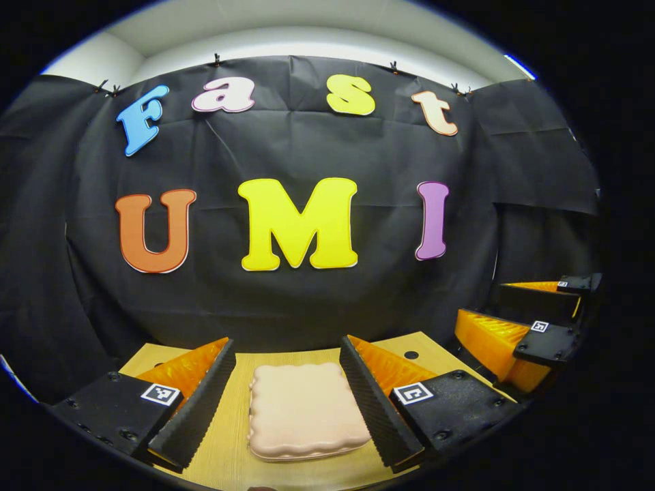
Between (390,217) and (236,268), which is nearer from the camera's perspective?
(236,268)

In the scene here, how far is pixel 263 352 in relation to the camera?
0.615 meters

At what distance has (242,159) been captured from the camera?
0.550 m

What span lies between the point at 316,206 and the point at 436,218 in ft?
1.442

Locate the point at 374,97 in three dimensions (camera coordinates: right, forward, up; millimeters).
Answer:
(211, 637, 640)

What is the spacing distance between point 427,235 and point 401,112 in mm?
551

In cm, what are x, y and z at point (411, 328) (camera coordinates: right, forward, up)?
(34.1, 75.2, -36.2)

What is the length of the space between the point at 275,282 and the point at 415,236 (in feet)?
1.580

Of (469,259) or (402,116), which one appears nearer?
(402,116)

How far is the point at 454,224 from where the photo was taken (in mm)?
733

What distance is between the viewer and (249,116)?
1.773 feet

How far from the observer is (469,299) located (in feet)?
2.612

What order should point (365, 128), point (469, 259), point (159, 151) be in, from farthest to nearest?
point (469, 259) → point (365, 128) → point (159, 151)

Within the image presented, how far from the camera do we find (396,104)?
2.164 feet

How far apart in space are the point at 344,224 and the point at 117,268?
777mm

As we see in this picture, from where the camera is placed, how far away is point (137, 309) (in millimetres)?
486

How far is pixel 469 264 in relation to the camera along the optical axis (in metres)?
0.766
